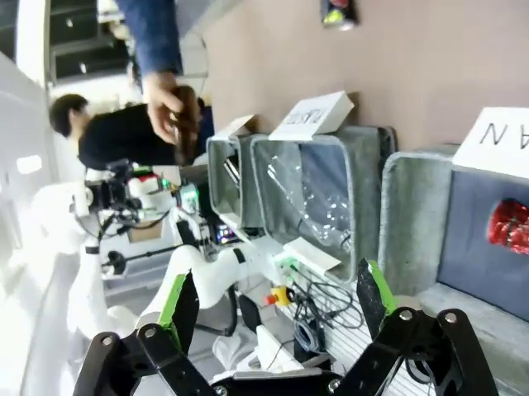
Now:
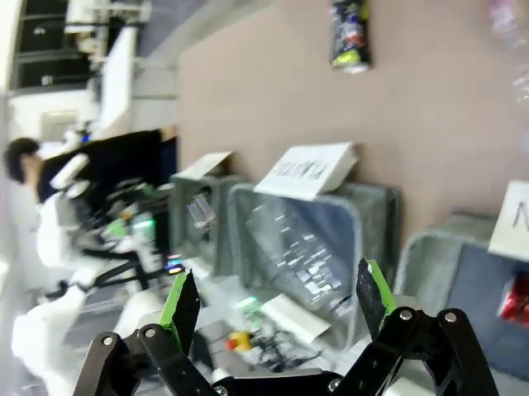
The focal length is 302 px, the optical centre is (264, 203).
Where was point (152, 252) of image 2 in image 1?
[200, 223]
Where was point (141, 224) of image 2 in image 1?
[187, 195]
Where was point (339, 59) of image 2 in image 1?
[328, 19]
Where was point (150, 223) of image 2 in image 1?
[194, 193]
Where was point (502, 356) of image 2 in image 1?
[502, 292]
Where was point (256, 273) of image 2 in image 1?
[281, 220]
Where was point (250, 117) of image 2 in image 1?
[269, 80]
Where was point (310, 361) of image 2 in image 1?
[341, 313]
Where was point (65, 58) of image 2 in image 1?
[102, 46]
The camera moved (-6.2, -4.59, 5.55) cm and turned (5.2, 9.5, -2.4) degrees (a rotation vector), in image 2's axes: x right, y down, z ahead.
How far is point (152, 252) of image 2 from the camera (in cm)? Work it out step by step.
Same point in image 1: (200, 223)
Lens distortion: too large to triangulate
Depth ≈ 192.1 cm
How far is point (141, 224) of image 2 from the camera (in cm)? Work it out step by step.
Same point in image 1: (187, 195)
Lens distortion: too large to triangulate
Depth ≈ 182.6 cm
